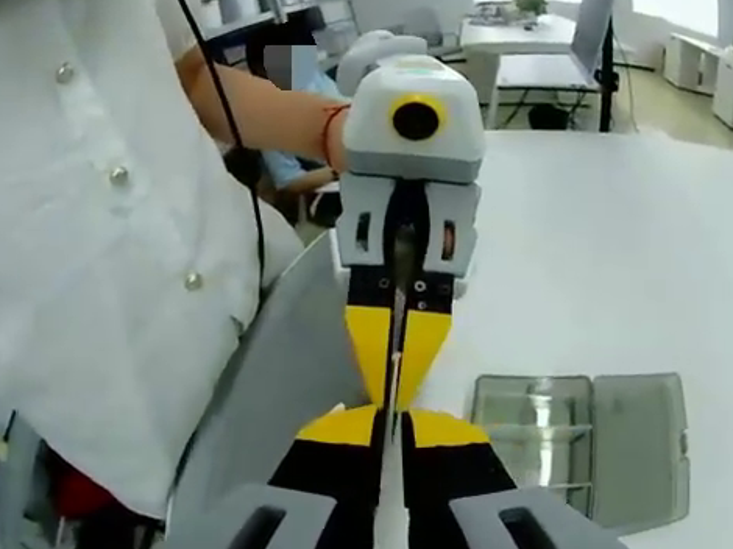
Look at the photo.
the spot at pixel column 281, row 109 z-depth: 10.5 inches
box (x, y): column 588, row 449
distance camera to the spot at pixel column 236, row 448: 9.1 inches
